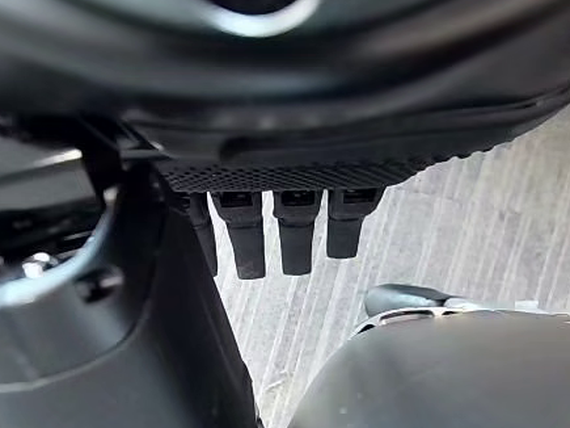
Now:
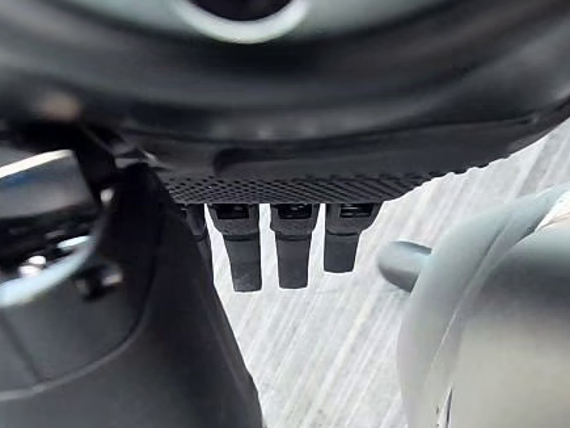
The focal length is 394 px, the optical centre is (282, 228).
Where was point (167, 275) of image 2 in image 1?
on the gripper
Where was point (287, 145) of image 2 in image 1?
on the gripper
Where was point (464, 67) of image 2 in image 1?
on the gripper
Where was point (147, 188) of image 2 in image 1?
on the gripper
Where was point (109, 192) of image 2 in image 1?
on the gripper
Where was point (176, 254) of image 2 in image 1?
on the gripper
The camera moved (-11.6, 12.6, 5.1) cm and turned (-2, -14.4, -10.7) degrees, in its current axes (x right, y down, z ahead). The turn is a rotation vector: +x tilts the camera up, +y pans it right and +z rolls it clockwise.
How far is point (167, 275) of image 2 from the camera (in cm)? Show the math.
Match in image 1: it moves with the camera, so can't triangulate
Estimated depth ≈ 6.0 cm
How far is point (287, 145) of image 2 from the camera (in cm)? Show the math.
Match in image 1: it moves with the camera, so can't triangulate
Estimated depth ≈ 6.8 cm
